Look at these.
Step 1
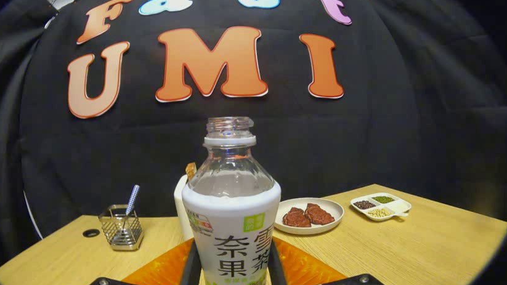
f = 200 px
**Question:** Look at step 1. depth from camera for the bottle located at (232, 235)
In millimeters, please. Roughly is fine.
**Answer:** 94 mm

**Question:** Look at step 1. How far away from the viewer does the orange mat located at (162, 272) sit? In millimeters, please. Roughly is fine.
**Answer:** 82 mm

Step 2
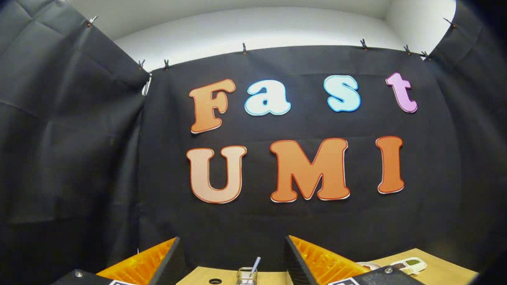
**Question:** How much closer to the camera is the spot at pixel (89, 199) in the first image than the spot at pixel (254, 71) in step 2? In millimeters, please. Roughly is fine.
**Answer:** 587 mm

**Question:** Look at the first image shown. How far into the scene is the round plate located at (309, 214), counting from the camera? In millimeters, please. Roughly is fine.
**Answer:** 423 mm

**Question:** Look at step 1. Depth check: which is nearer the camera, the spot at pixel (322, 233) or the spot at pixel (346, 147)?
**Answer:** the spot at pixel (322, 233)

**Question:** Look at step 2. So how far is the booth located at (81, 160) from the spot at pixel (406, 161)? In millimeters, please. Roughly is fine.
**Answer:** 1479 mm

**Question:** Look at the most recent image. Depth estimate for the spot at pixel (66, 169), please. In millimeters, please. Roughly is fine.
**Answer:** 505 mm

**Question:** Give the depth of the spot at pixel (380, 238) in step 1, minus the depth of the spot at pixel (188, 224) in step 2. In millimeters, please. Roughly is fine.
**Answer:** -554 mm

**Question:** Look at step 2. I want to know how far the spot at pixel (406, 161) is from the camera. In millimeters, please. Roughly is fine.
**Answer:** 803 mm

